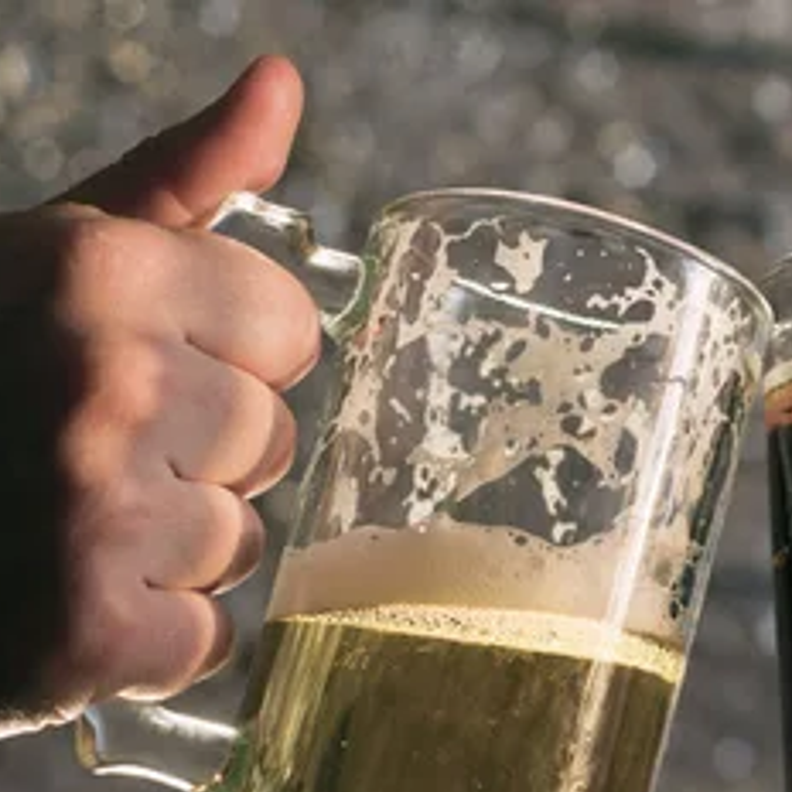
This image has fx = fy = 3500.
Operator: How long is the mug handle located at (155, 725) in actual size?
Robot: 10.4 centimeters
